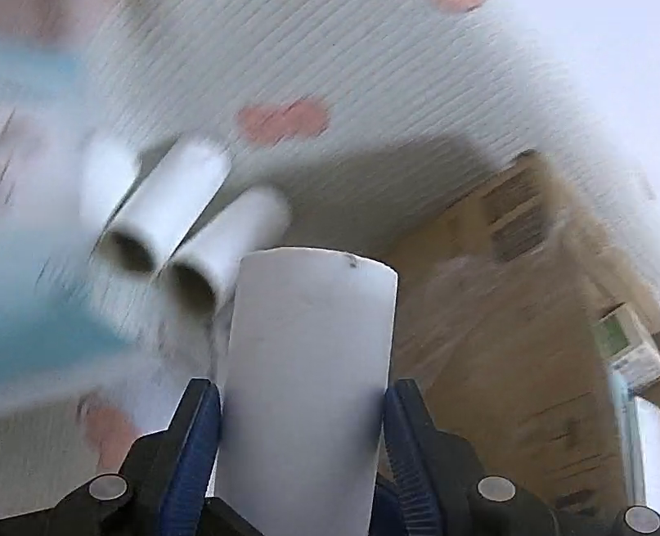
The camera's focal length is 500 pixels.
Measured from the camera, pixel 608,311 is 413 mm away.
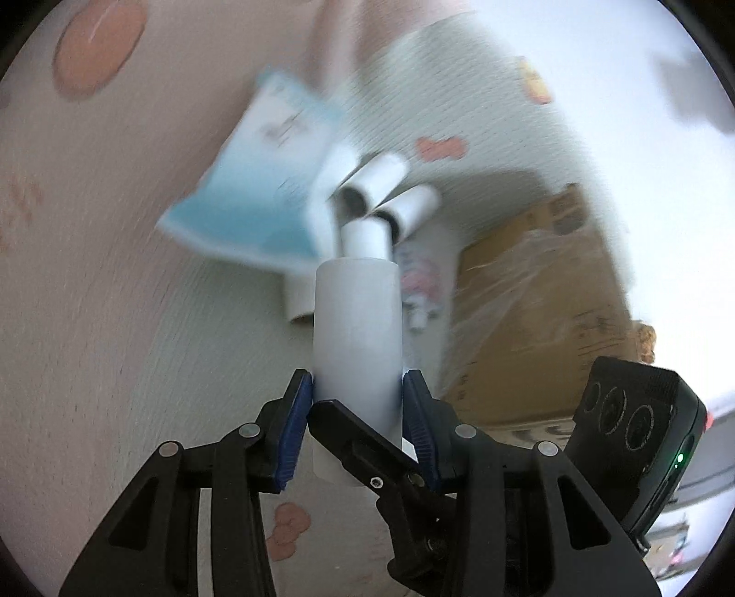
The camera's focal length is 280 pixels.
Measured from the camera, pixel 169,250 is 182 mm away.
